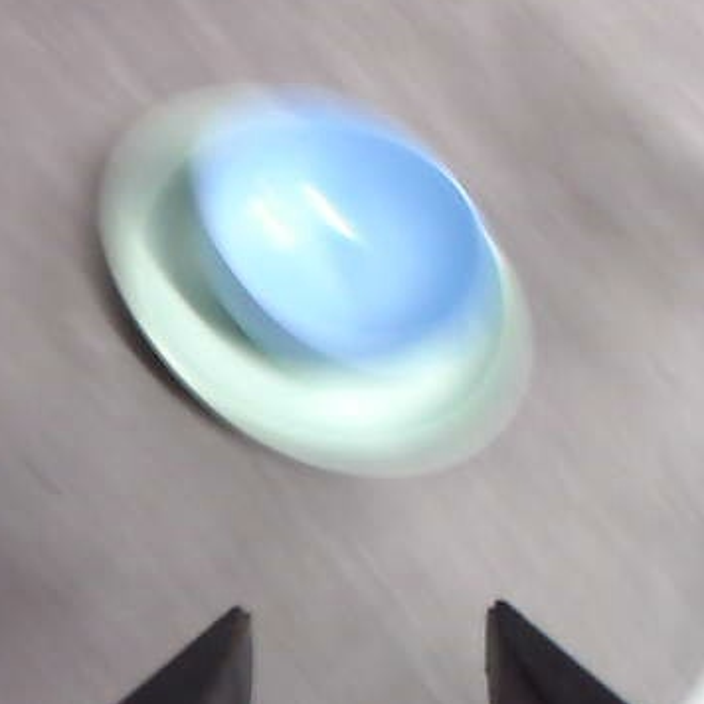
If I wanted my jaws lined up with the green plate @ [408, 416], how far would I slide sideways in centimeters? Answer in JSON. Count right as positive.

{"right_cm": 1.6}

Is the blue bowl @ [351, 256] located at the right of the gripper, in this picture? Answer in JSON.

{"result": false}

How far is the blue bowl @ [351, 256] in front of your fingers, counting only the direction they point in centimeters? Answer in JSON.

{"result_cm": 34.7}

